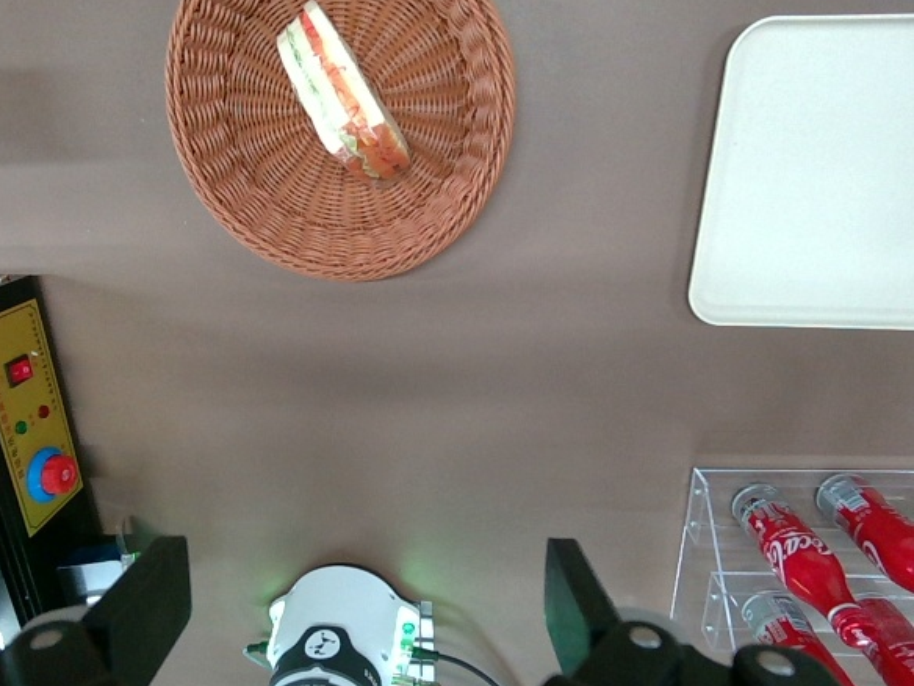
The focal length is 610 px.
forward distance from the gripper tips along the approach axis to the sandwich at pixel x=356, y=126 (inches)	12
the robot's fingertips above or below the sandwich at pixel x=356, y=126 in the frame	below
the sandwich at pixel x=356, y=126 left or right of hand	left
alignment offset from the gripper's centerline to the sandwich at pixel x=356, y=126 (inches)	left: 1, up: 7
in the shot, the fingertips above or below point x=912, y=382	below
